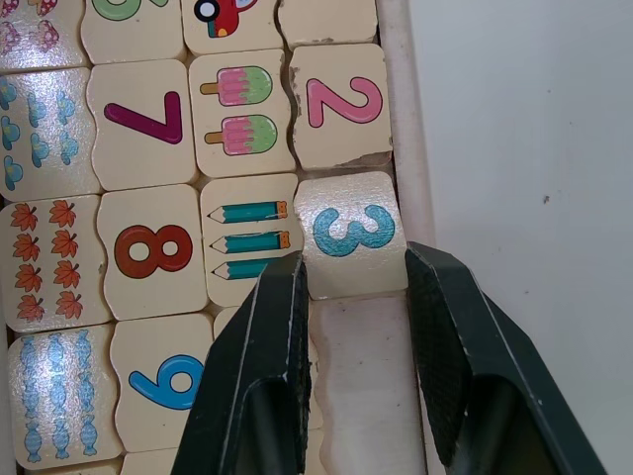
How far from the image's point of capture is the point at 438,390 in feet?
0.24

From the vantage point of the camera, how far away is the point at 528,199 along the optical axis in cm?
11.2

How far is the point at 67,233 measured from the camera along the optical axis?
0.11 metres

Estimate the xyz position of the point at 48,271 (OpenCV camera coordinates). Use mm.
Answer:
(-74, 9, 105)

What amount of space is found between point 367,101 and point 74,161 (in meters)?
0.08

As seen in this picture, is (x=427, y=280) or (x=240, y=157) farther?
(x=240, y=157)

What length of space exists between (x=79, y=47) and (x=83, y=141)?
0.03m

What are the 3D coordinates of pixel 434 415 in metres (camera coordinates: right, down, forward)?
(0.024, 0.036, 0.077)

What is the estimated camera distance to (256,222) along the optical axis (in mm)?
107

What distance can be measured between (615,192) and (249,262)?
0.358 ft

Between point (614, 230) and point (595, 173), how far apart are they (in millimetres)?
18

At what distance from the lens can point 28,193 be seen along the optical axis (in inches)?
4.16

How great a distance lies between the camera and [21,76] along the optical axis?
0.347 ft

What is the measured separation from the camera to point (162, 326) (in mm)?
106

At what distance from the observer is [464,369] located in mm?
62

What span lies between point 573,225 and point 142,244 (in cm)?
12.4

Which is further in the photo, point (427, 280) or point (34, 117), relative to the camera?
point (34, 117)

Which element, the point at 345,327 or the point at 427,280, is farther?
the point at 345,327

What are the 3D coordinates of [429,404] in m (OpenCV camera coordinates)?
(0.024, 0.036, 0.082)

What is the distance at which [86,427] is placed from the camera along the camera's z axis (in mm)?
105
